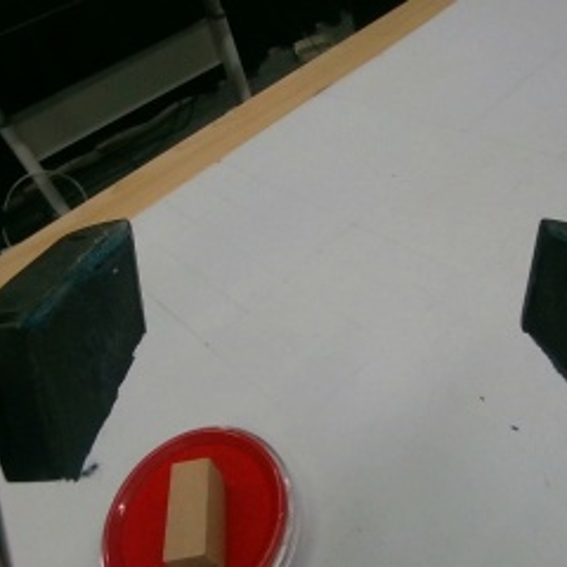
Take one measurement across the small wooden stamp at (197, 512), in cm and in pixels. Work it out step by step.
True span ≈ 2.1 cm
Opposite edges: (166, 512), (223, 512)
Span in pixels = 223 - 166 = 57 px
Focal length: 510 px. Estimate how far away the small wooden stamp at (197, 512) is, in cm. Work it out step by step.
Depth = focal length * true span / span in pixels = 510 * 2.1 / 57 = 18.8 cm
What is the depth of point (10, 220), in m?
1.56
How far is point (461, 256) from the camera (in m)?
0.29
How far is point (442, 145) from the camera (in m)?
0.36
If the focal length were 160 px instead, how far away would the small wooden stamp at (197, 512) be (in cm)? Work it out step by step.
Depth = focal length * true span / span in pixels = 160 * 2.1 / 57 = 5.9 cm
